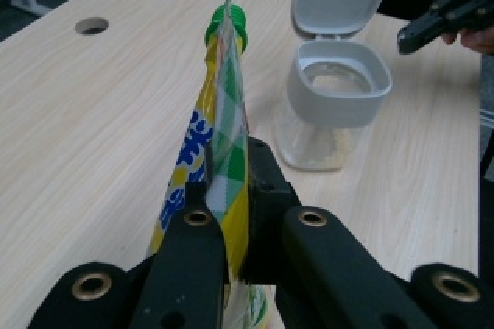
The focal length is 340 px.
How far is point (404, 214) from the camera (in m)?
0.307
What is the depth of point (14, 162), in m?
0.339
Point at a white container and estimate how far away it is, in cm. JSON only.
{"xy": [340, 78], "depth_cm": 31.4}
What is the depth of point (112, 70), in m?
0.434
